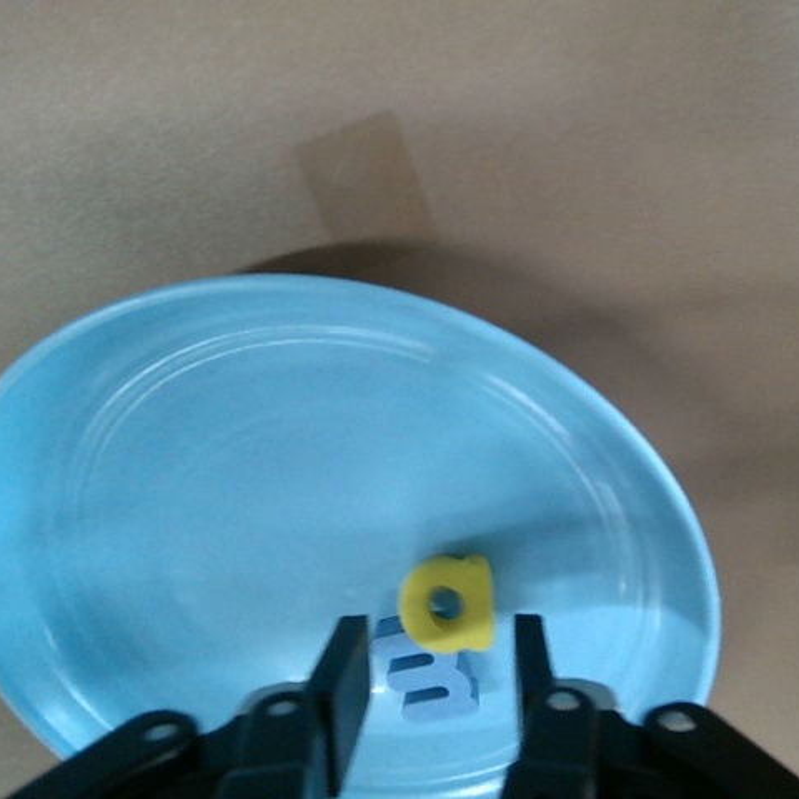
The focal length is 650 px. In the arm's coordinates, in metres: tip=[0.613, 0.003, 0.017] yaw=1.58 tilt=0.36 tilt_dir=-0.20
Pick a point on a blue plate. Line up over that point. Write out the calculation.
Blue plate: pixel (218, 466)
Where the gripper would land: (444, 629)
Offset right in the image ≈ -0.060 m
Offset up in the image ≈ 0.042 m
Image right, in the arm's axes = (cos(yaw), sin(yaw)) = (cos(1.58), sin(1.58)) = (-0.009, 1.000)
Image up, in the arm's axes = (-sin(yaw), cos(yaw)) = (-1.000, -0.009)
Move = offset right · image right + offset up · image up = -0.060 · (-0.009, 1.000) + 0.042 · (-1.000, -0.009) = (-0.041, -0.060) m
New position = tip + move = (0.613, 0.003) + (-0.041, -0.060) = (0.572, -0.057) m
Distance to move = √((-0.041)² + (-0.060)²) = 0.073 m
Lined up to begin with (within 0.02 m)? 0.073 ≥ 0.02, so no
